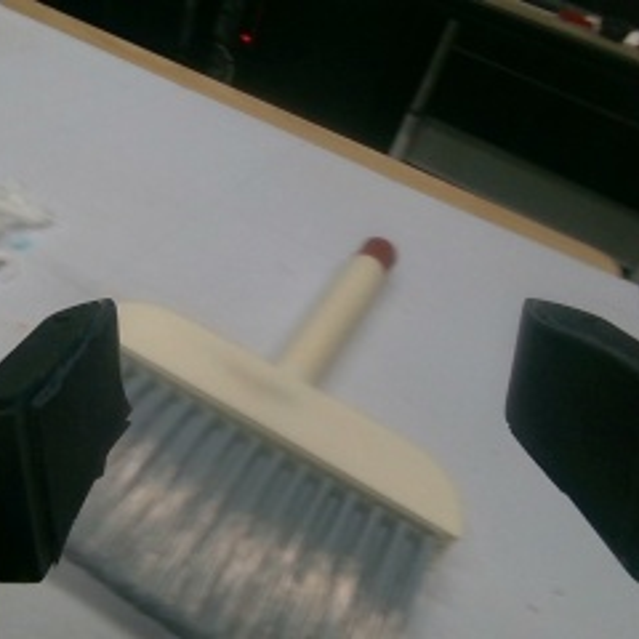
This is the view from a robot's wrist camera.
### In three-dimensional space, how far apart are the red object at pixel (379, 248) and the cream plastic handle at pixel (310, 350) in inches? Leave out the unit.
4.3

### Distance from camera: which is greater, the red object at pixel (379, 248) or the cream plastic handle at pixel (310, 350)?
red object

